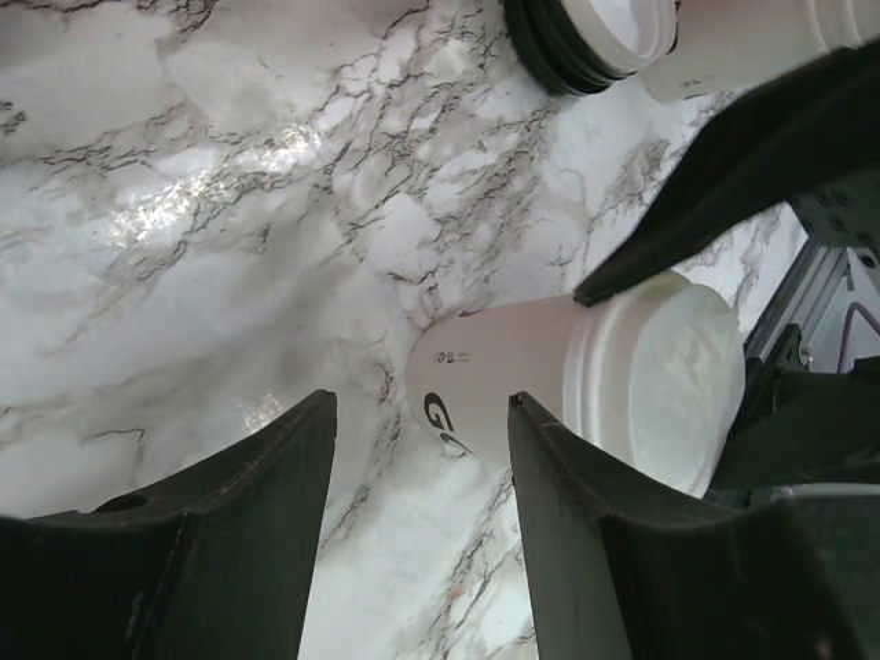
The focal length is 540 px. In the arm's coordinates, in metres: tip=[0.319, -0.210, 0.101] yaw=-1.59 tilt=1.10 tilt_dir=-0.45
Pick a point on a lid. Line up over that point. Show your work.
Lid: at (662, 384)
Spot straight below the gripper: (289, 395)
Error right in the picture ≈ 0.074 m
Error up in the picture ≈ 0.005 m
Picture right, in the arm's axes = (cos(yaw), sin(yaw)) = (cos(-1.59), sin(-1.59)) = (-0.019, -1.000)
Picture up, in the arm's axes = (-sin(yaw), cos(yaw)) = (1.000, -0.019)
Move = error right * picture right + error up * picture up = 0.074 * (-0.019, -1.000) + 0.005 * (1.000, -0.019) = (0.004, -0.074) m
New position = tip + move = (0.319, -0.210) + (0.004, -0.074) = (0.323, -0.284) m
Length of the move = sqrt(0.004^2 + (-0.074)^2) = 0.074 m
Lined up to begin with (within 0.02 m)? 0.074 >= 0.02, so no
